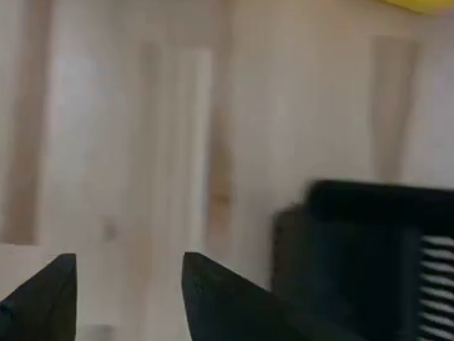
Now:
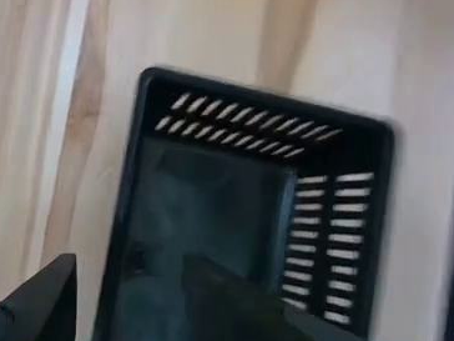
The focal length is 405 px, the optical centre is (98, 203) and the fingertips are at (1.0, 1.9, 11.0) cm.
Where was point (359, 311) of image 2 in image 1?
out of view
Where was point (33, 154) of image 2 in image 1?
[176, 244]
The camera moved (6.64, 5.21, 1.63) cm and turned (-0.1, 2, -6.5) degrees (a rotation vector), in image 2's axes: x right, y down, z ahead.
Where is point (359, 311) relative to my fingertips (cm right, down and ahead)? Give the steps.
Match in image 1: out of view, so can't triangulate
Estimated depth ~ 16.9 cm
Right of the camera ~ 11.1 cm
Down from the camera ~ 4.6 cm
From the fingertips = (right, down, depth) - fingertips = (11.1, 4.6, 16.9) - (1.0, 1.9, 11.0) = (10.1, 2.7, 5.9) cm
Is that point where the fingertips would close? no
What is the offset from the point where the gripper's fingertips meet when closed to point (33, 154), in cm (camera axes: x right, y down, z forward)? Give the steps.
Match in image 1: (176, 244)
Lens distortion: small
Without the rotation = (176, 244) rotated by (0.1, -2, 6.5) degrees = (156, 251)
Shift in x = 156 - 33 = 123 px
Pixels from centre = 156 - 98 = 58 px
Depth = (focal length * move right - pixels from centre * move ahead) / shift = (405 * 6.64 - 58 * 1.63) / 123 = (2689.2 - 94.54) / 123 = 2594.66 / 123 = 21.1 cm
Right of the camera = (x - centre x) * depth / focal length = (33 - 98) * 21.1 / 405 = -3.4 cm
Down from the camera = (y - centre y) * depth / focal length = (154 - 203) * 21.1 / 405 = -2.6 cm
From the fingertips = (right, down, depth) - fingertips = (-3.4, -2.6, 21.1) - (1.0, 1.9, 11.0) = (-4.4, -4.5, 10.1) cm
Is that point where the fingertips would close? no
